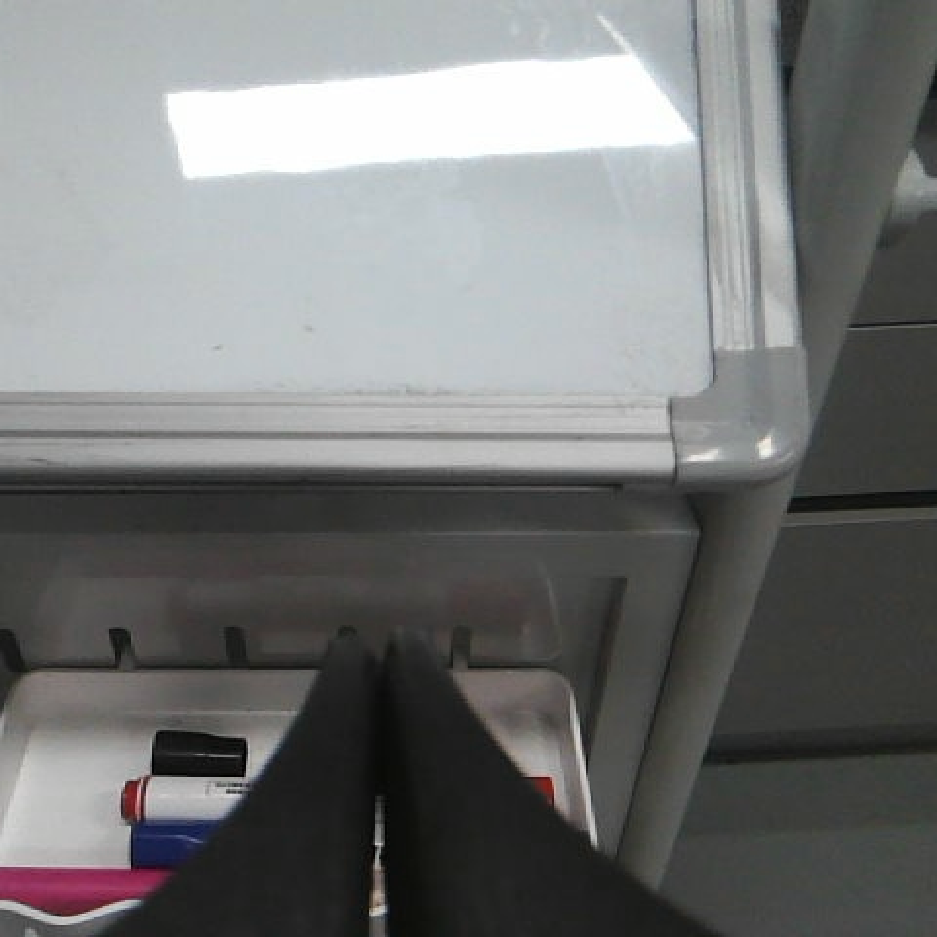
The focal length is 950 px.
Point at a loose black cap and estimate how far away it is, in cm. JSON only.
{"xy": [198, 750], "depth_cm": 33.8}
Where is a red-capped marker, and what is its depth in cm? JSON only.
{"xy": [192, 797], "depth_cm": 32.6}
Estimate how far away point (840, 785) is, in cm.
109.3
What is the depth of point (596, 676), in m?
0.337
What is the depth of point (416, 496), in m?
0.275
